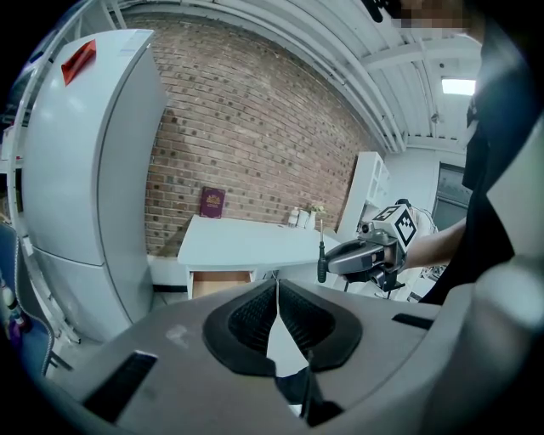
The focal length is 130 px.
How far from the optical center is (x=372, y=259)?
184 millimetres

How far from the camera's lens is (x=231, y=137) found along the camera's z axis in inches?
33.22

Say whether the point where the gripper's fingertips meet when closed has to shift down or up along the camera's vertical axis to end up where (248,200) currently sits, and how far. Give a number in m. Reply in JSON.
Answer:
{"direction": "up", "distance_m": 0.194}

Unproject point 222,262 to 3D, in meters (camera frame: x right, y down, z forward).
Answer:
(-0.204, 0.177, 0.466)

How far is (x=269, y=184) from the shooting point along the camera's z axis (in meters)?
1.114

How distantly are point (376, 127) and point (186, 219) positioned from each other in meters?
2.868

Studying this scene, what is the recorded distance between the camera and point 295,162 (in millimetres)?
1169

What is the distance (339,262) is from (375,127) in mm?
2665

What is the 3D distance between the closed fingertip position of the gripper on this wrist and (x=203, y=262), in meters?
0.435

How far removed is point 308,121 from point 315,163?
0.450m

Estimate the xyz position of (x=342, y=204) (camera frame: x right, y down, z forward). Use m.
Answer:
(0.977, -0.194, 1.736)

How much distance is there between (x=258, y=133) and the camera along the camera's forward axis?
0.930 m

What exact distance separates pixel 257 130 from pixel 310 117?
0.623m

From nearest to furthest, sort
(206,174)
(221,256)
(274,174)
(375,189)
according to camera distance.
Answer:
(221,256) < (206,174) < (274,174) < (375,189)

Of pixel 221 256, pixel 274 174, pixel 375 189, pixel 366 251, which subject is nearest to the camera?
pixel 366 251

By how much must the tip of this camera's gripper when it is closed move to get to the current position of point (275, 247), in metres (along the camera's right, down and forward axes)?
(-0.001, 0.124, 0.635)

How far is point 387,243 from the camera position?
178 mm

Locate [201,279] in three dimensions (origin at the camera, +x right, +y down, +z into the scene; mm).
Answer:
(-367, 311, 564)

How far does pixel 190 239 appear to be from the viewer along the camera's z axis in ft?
1.785

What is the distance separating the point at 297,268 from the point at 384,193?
204.8cm

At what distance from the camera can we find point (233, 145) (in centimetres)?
87.1

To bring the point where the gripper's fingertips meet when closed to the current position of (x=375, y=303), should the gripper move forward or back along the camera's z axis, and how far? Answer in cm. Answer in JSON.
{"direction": "back", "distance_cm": 6.1}

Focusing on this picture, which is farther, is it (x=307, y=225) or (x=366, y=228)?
(x=307, y=225)

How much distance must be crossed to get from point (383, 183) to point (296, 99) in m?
1.812

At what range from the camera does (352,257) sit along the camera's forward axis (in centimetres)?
19.2

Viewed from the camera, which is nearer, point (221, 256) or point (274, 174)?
point (221, 256)

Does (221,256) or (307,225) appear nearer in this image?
(221,256)
